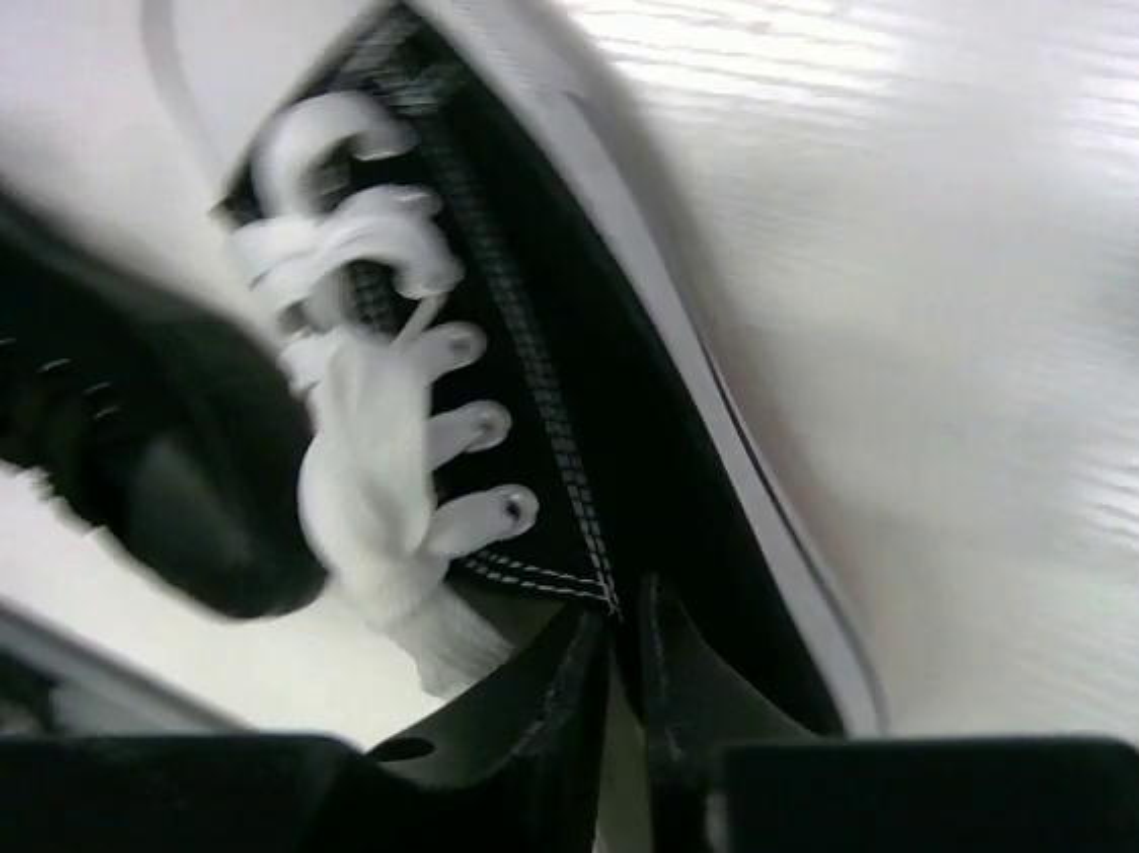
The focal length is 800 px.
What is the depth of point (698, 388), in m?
0.17
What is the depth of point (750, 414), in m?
0.20
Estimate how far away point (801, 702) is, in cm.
17.0
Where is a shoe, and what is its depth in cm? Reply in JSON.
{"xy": [150, 414], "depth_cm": 22.3}
